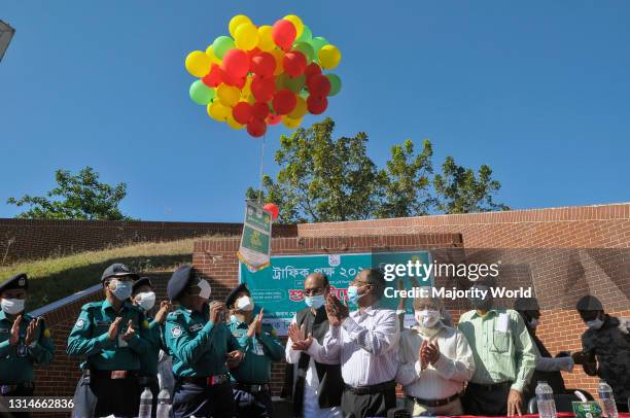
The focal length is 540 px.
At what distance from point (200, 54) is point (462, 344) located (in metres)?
5.28

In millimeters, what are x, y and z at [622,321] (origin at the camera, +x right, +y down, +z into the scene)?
(3039, 1115, 5309)

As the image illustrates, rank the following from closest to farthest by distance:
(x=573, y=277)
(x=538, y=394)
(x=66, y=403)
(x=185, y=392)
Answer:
(x=538, y=394) < (x=185, y=392) < (x=66, y=403) < (x=573, y=277)

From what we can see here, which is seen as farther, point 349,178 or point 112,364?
point 349,178

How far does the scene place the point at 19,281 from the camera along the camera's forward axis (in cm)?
481

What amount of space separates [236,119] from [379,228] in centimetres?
768

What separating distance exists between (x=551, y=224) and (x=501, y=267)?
2870 mm

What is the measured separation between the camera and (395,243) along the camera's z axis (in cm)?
875

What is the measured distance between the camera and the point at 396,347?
4.11 m

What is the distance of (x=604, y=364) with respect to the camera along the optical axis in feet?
16.8

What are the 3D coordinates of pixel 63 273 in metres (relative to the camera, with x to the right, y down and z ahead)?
(-5.25, 1.34, 11.20)

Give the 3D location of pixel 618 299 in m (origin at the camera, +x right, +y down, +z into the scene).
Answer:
(3.49, 1.04, 6.18)

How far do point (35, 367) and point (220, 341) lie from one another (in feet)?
14.5

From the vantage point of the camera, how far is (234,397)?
163 inches

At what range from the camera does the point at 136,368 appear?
13.8 ft

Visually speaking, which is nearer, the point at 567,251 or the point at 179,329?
the point at 179,329

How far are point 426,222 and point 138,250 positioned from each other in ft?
25.1

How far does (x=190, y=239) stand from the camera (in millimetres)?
17875

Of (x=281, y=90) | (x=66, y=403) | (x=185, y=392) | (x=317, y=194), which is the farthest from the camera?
(x=317, y=194)

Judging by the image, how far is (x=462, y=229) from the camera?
11.1 meters

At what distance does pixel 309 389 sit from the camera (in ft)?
14.6

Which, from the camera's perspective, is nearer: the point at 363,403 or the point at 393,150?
the point at 363,403

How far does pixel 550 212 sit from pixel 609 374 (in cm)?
564
